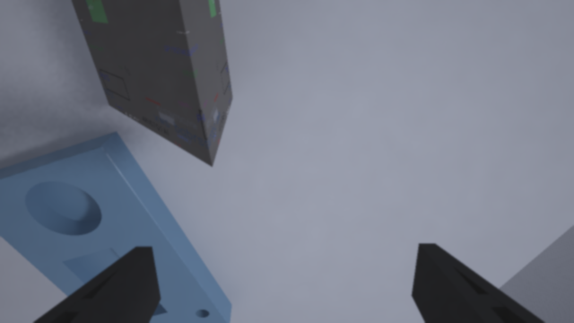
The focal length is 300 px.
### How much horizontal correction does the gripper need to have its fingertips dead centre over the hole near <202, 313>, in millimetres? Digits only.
158

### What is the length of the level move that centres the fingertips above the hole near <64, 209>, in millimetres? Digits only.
130

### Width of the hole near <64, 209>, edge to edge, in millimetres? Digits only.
40

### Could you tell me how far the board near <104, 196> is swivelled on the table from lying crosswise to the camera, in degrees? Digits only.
73

